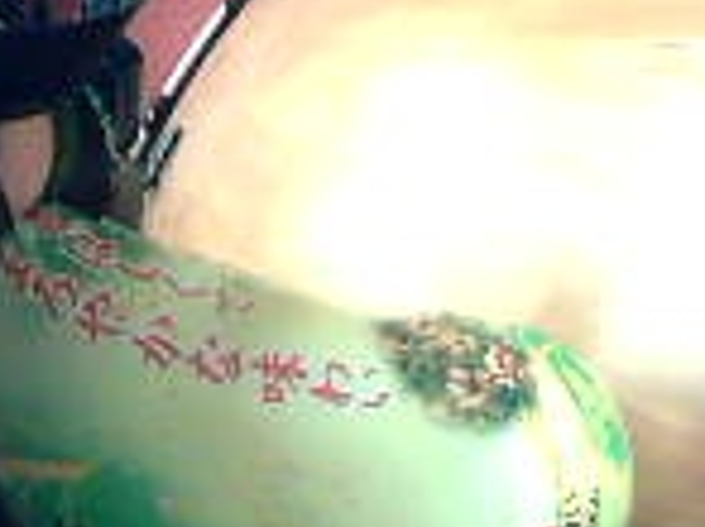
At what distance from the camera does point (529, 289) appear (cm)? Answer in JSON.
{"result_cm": 14.2}
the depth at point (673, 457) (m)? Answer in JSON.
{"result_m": 0.087}
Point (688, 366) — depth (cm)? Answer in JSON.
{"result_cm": 8.9}
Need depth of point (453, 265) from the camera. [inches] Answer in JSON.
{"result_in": 6.9}
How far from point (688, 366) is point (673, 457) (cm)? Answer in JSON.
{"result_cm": 3.4}
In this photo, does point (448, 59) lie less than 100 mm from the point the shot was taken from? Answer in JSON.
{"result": false}
